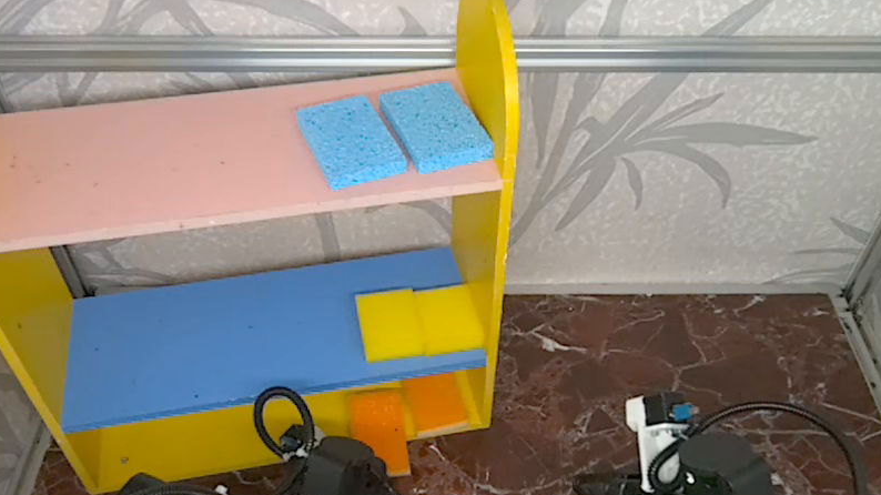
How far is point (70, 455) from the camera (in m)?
0.947
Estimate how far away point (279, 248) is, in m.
1.224
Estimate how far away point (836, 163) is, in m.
1.120
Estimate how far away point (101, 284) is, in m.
1.267
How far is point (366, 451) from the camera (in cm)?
83.3
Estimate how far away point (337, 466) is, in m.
0.783
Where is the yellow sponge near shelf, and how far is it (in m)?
(451, 324), 0.973 m
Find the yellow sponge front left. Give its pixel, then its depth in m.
(392, 325), 0.969 m
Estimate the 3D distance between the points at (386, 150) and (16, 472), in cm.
69.4
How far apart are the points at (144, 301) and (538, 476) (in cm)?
54.2
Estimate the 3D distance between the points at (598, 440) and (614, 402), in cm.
6.6
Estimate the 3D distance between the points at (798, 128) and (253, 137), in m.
0.718
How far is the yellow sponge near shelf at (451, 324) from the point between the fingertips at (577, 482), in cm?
24.8
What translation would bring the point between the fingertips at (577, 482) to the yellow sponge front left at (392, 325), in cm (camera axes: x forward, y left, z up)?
12.4, 19.8, 16.7
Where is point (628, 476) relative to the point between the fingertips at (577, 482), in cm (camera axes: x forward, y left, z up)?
-7.7, -3.4, 1.7
